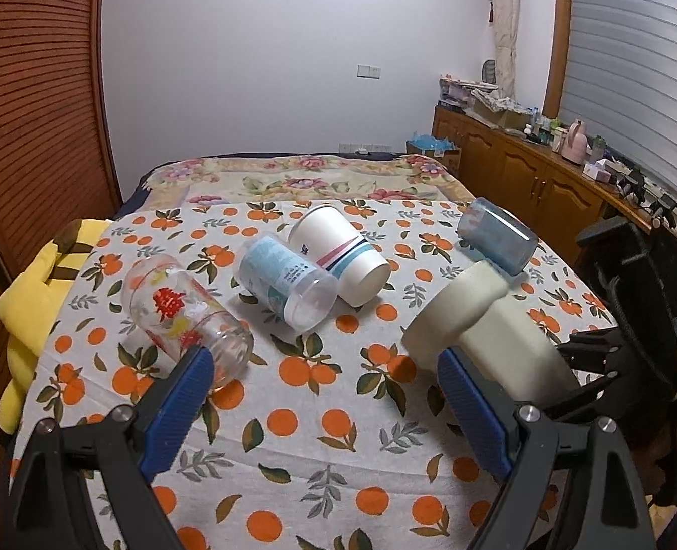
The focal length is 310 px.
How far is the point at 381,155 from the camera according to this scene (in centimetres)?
152.7

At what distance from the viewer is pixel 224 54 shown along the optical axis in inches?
59.81

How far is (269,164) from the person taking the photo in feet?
4.210

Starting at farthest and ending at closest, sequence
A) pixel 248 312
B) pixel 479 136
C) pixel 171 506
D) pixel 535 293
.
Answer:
1. pixel 479 136
2. pixel 535 293
3. pixel 248 312
4. pixel 171 506

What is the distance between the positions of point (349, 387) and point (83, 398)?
0.706ft

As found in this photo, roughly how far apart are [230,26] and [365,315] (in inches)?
82.34

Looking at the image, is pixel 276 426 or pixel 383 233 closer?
pixel 276 426

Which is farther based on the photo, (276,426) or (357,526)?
(276,426)

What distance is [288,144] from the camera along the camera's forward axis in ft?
6.756

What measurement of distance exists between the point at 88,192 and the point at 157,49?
134.0cm

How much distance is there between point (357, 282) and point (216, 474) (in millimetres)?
184

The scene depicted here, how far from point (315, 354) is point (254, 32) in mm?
2097

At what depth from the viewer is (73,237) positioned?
16.57 inches

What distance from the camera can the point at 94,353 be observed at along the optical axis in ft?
0.652

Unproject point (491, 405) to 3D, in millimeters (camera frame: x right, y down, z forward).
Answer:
(45, 38, 77)

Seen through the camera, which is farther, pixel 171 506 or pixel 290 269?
pixel 290 269

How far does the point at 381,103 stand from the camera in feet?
6.614

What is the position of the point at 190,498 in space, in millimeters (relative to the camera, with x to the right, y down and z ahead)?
(-89, 139, 137)

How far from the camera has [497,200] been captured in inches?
65.21

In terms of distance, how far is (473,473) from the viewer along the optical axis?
0.551ft

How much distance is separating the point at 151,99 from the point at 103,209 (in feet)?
3.916

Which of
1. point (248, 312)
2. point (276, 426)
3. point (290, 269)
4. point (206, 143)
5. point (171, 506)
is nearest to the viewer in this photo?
point (171, 506)

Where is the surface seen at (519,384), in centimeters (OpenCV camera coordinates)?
(10.8, 6.6, 15.3)
